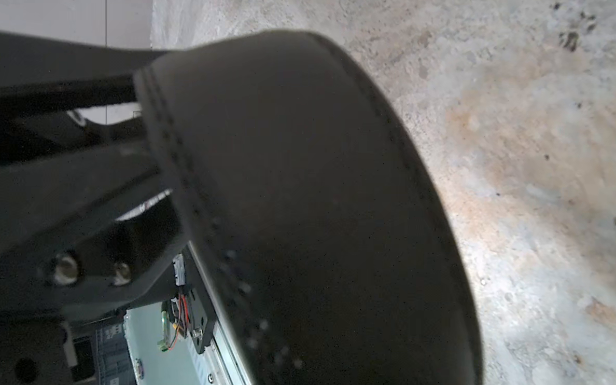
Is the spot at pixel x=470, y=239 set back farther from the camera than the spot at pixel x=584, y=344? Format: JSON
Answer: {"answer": true}
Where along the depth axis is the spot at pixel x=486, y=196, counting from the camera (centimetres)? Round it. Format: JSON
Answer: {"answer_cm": 14}
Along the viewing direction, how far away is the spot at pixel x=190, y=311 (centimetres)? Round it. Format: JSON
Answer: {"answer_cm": 45}
